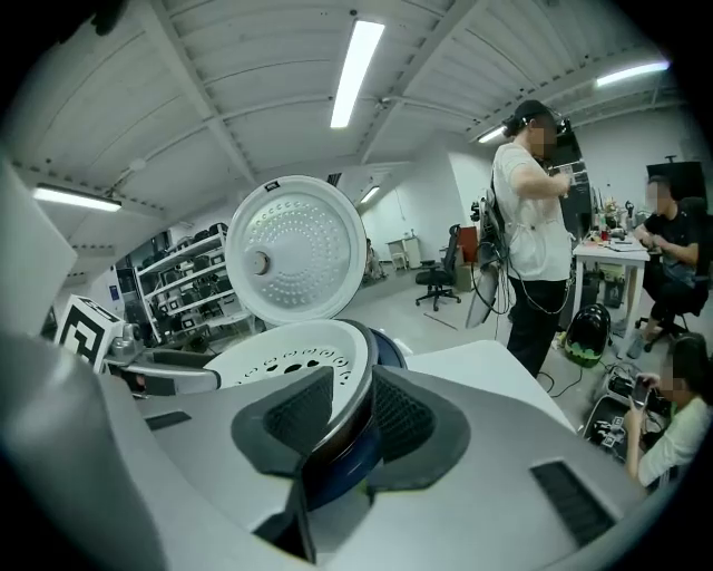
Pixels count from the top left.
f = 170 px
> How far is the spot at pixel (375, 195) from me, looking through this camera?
4575 millimeters
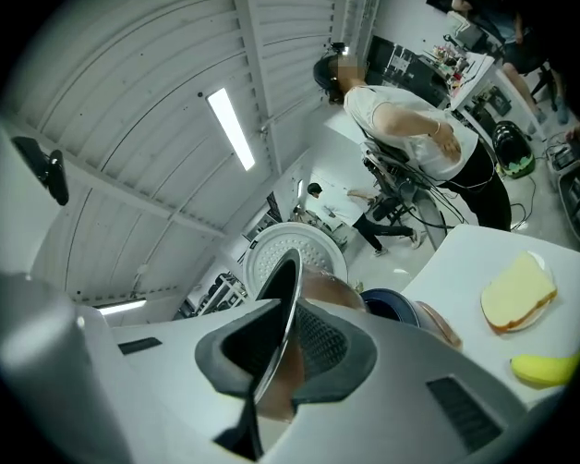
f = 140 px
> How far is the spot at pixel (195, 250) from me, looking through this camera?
2757 millimeters
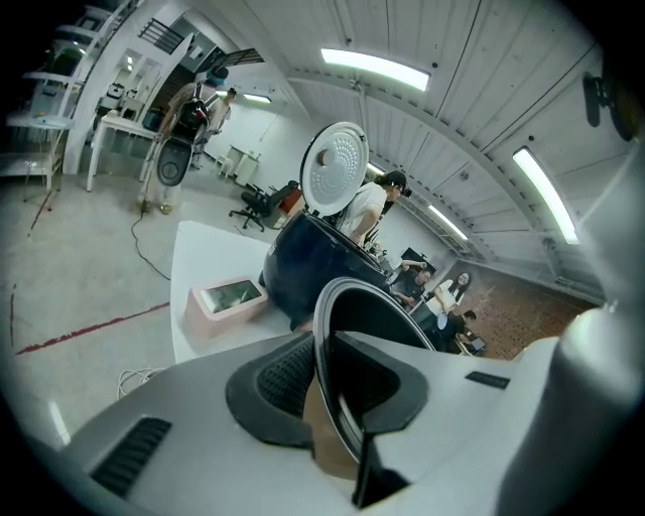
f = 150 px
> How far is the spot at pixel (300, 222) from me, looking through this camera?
282 millimeters
